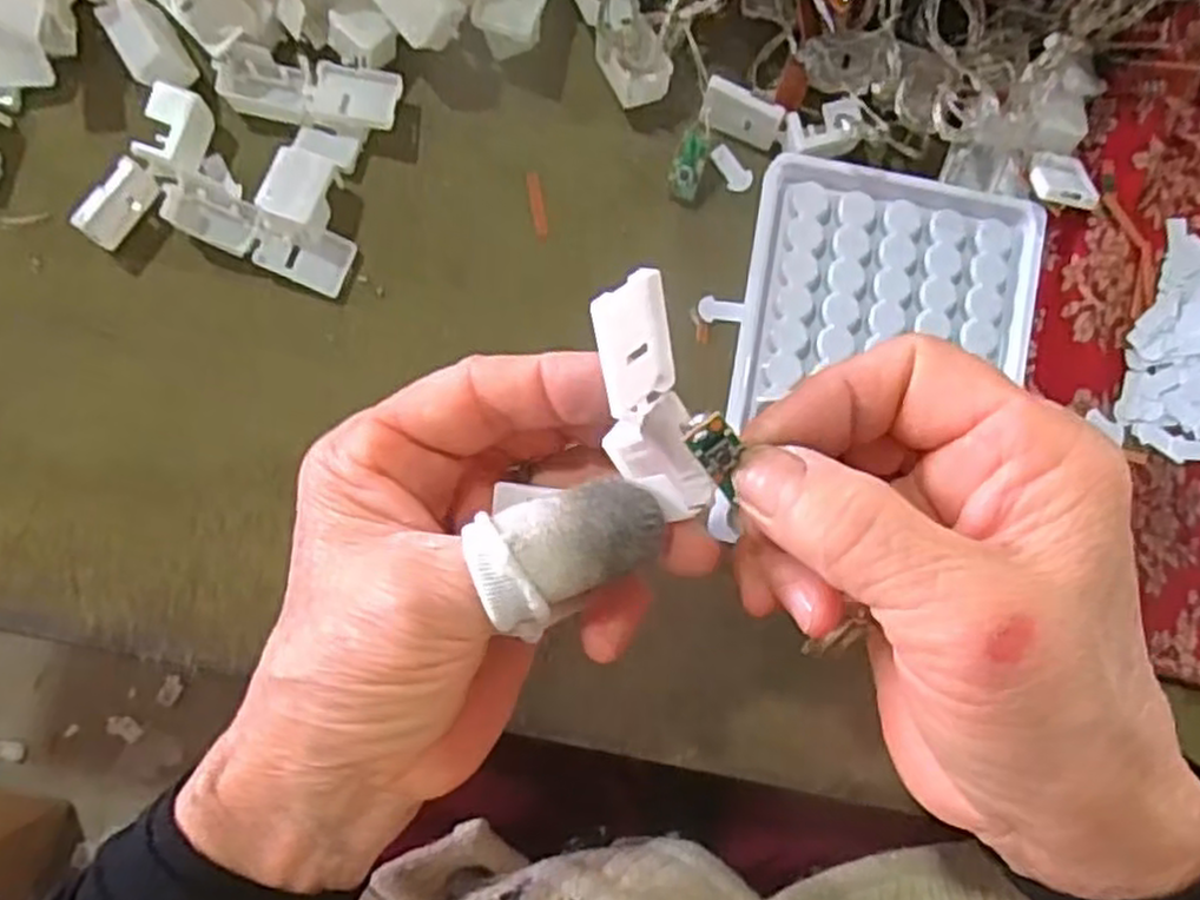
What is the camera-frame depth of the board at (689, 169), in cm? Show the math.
Edges: (701, 126), (677, 201)
True span across the line of sight ≈ 2.6 cm
Apparent span = sqrt((701 - 677)^2 + (201 - 126)^2) = 79 px
Focal length ≈ 870 px
Depth = focal length * true span / apparent span = 870 * 2.6 / 79 = 28.6 cm
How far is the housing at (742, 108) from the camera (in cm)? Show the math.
Edges: (702, 97), (781, 133)
True span across the line of sight ≈ 2.9 cm
Apparent span = sqrt((781 - 702)^2 + (133 - 97)^2) = 87 px
Depth = focal length * true span / apparent span = 870 * 2.9 / 87 = 29.0 cm
